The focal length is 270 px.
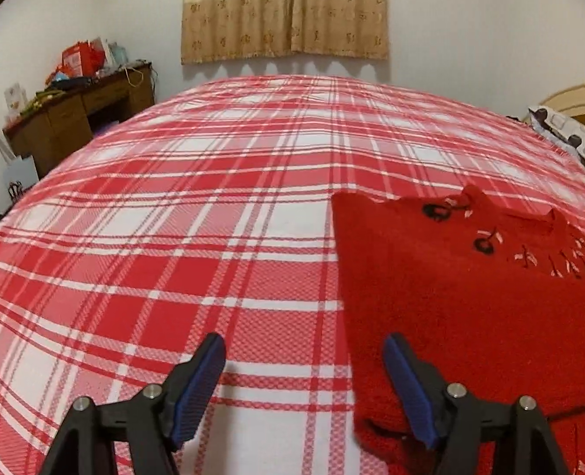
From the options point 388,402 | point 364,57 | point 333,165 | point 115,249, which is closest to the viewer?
point 388,402

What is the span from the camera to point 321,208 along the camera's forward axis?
19.3 cm

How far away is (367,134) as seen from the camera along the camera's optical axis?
1.060 feet

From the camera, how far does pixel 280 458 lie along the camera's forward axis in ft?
0.247

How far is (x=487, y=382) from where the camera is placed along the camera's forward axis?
3.38 inches

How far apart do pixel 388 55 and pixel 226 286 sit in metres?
1.803

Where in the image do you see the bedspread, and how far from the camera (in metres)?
[223,232], 0.178 metres

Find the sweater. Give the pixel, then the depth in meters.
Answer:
(485, 310), 0.113 meters

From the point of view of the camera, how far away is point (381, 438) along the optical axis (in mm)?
76

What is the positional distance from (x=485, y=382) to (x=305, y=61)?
5.988 feet

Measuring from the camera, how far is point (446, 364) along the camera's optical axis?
0.097 meters

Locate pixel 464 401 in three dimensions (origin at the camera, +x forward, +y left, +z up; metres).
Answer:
(0.057, -0.052, -0.048)

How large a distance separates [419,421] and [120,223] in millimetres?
238

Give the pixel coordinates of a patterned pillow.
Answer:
[573, 140]

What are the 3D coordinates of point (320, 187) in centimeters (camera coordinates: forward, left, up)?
(21.5, -2.3, 4.1)

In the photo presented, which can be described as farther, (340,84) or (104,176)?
(340,84)

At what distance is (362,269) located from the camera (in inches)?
5.58

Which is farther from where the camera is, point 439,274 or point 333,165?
point 333,165

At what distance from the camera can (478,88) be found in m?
1.294

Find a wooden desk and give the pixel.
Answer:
(74, 118)

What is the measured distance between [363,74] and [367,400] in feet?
5.968
